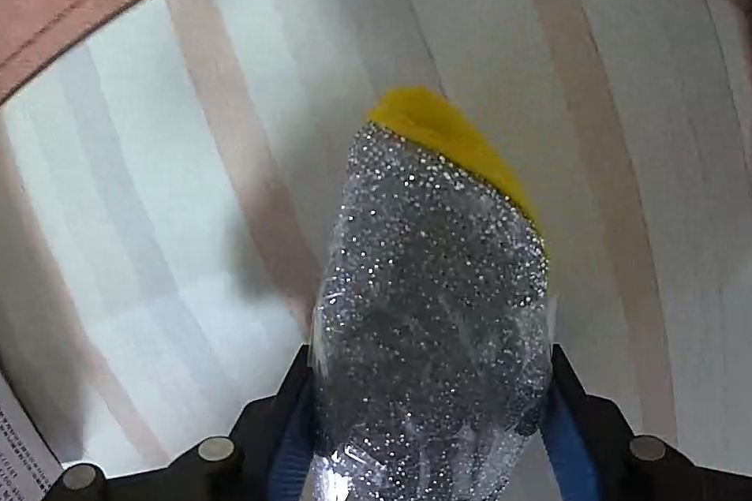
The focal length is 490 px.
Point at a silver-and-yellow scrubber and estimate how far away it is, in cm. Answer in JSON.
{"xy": [431, 329], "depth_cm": 9.1}
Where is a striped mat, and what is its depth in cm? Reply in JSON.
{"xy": [622, 85], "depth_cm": 10.8}
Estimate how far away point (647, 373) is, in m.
0.130
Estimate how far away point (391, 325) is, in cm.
9.1
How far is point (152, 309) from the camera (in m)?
0.118
